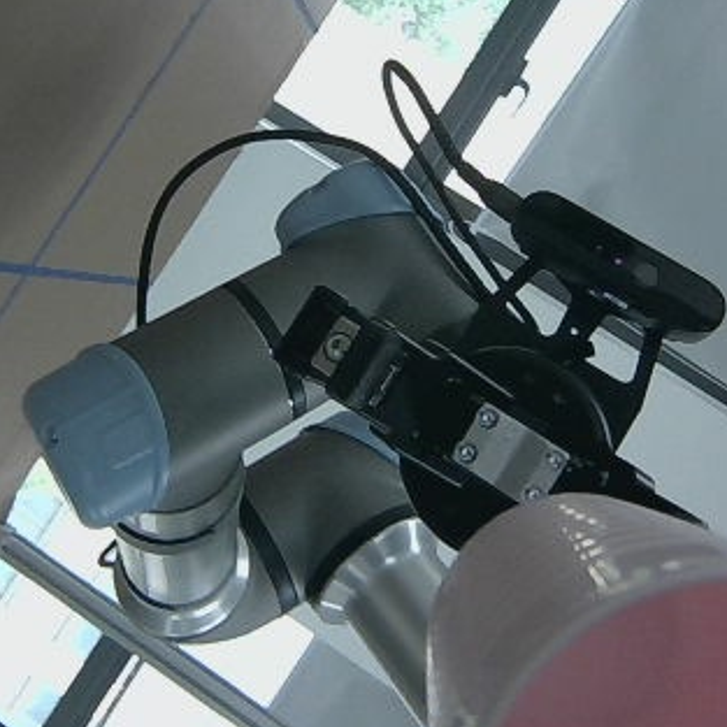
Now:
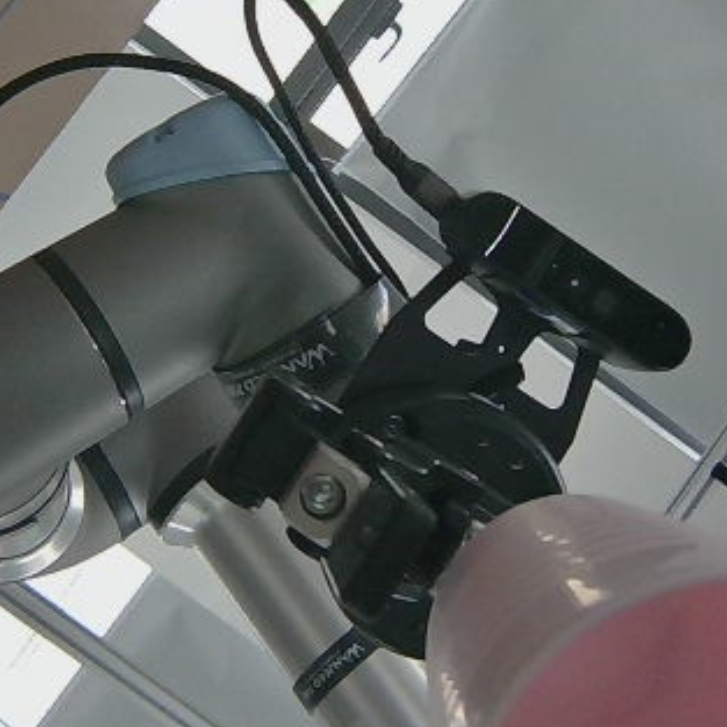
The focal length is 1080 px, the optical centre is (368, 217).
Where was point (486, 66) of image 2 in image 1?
[617, 114]
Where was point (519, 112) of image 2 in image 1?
[655, 158]
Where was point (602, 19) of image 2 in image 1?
out of view
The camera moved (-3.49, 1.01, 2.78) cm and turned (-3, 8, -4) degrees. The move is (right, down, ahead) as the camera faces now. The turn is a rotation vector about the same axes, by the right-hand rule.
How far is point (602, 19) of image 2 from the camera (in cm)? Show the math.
In image 1: out of view, so can't triangulate
Depth ≈ 270.0 cm
